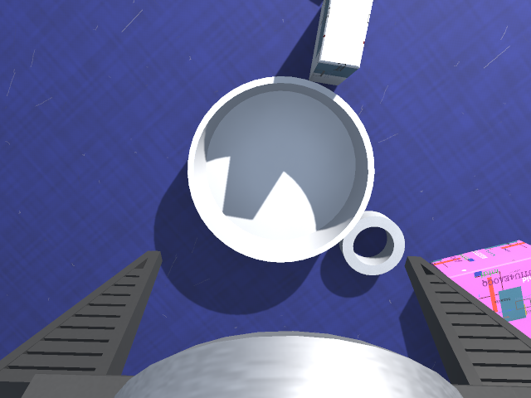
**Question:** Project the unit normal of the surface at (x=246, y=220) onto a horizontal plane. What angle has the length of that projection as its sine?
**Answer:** 0°.

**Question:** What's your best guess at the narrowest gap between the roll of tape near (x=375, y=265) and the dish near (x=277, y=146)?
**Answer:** 0.5 centimeters.

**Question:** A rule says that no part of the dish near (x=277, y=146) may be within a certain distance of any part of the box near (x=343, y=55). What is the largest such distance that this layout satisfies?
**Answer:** 0.6 centimeters.

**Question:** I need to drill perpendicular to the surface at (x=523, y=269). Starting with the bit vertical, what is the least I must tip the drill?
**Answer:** 0°.

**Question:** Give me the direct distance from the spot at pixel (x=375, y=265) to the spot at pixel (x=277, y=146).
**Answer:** 12.4 centimeters.

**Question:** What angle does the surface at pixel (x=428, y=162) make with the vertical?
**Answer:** 90°.

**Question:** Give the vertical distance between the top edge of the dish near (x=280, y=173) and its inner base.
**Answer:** 3.9 centimeters.

